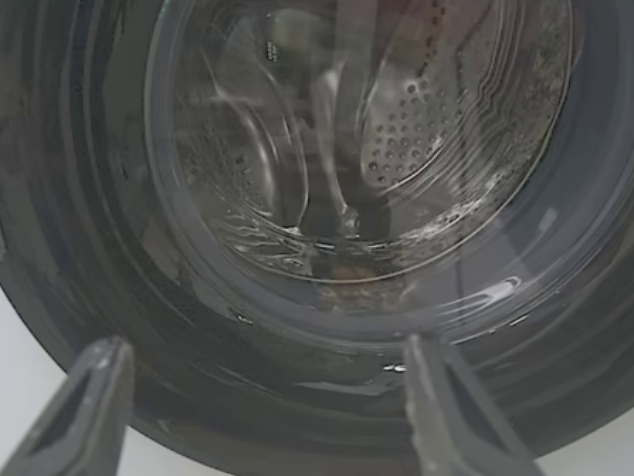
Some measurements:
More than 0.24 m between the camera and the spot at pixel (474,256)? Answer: yep
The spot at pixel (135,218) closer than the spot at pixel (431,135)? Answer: yep
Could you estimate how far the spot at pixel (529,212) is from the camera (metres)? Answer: 0.494 m
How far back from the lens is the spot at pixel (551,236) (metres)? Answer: 0.483 m
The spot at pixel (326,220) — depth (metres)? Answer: 0.486 m
